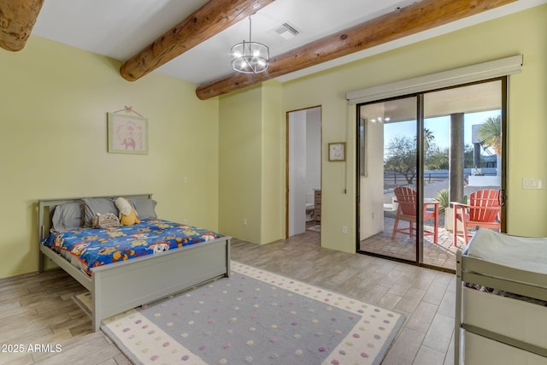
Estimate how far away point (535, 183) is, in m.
2.711
